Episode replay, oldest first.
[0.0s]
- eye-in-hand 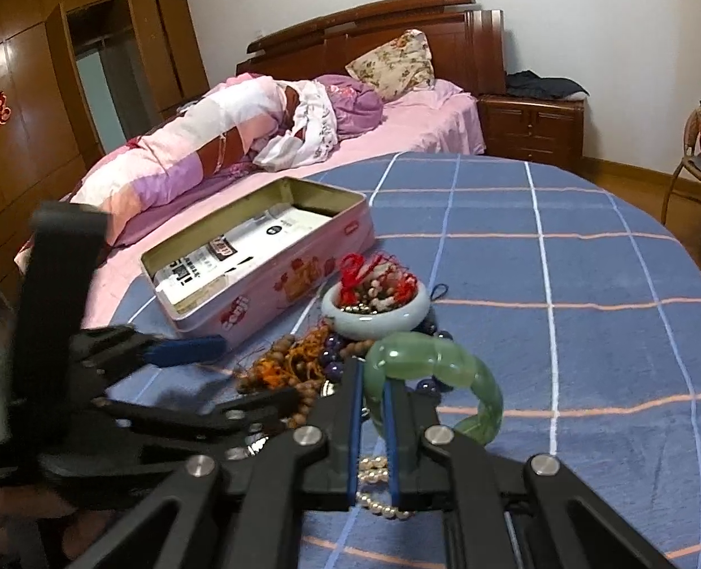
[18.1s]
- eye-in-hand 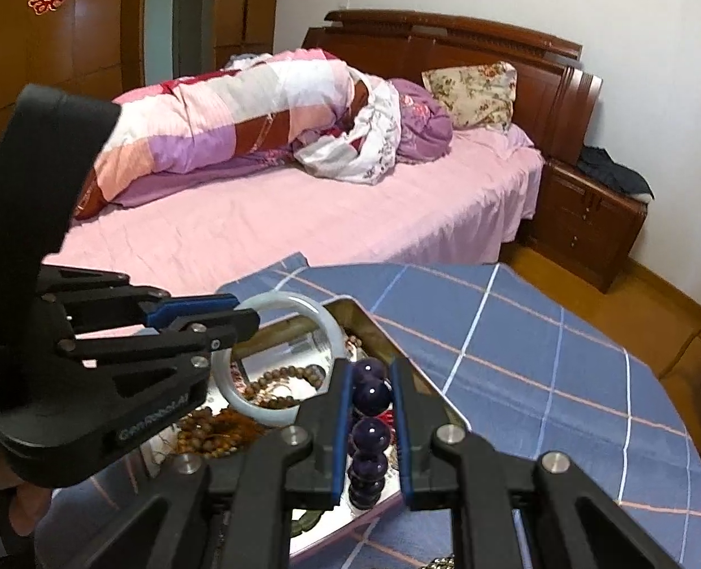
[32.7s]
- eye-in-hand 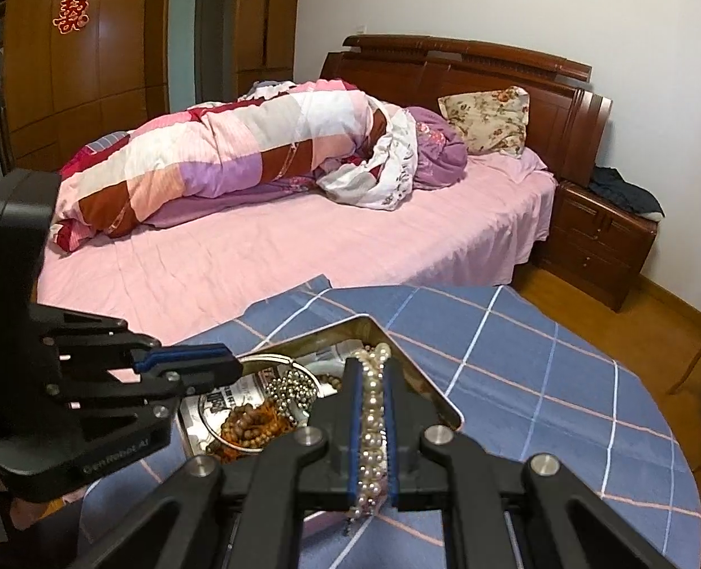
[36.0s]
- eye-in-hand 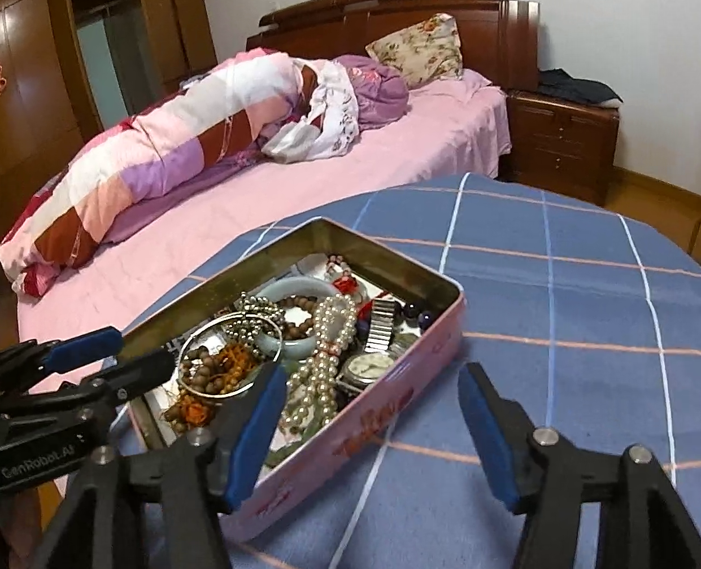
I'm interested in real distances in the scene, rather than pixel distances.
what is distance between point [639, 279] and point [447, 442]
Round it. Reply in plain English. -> Close to 21 cm.
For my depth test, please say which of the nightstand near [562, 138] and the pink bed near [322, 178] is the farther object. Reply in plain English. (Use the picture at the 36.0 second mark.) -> The nightstand is farther.
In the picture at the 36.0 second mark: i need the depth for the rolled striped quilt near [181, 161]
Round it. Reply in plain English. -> Roughly 78 cm from the viewpoint.
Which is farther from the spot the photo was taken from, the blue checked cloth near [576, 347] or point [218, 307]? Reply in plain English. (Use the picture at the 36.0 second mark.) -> Point [218, 307] is the farther one.
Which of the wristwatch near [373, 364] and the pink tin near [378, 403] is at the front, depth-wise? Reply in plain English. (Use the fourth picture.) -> Going with the pink tin.
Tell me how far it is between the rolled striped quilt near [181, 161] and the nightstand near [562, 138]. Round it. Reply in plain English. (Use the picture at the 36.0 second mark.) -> approx 147 cm
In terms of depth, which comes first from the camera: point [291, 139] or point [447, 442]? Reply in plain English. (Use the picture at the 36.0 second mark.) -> Point [447, 442] is nearer the lens.
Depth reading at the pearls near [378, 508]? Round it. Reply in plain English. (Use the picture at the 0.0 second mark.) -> Its depth is about 14 cm.
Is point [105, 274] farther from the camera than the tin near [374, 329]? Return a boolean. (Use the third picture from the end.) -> false
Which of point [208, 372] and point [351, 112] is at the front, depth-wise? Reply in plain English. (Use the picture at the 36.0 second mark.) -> It's point [208, 372].
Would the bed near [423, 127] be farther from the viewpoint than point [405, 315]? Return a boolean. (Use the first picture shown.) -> true
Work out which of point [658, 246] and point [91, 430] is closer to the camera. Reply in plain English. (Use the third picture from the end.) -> Going with point [91, 430].
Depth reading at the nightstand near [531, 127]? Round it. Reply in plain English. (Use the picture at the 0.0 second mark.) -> About 134 cm.
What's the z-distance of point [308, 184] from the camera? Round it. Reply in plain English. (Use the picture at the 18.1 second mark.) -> The camera is 86 cm from point [308, 184].
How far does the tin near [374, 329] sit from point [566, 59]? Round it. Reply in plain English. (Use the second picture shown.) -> Estimated: 181 cm.
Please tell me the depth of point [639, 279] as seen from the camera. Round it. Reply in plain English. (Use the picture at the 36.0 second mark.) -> Approximately 22 cm.
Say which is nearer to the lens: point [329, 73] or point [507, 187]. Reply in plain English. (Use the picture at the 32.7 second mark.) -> That's point [507, 187].
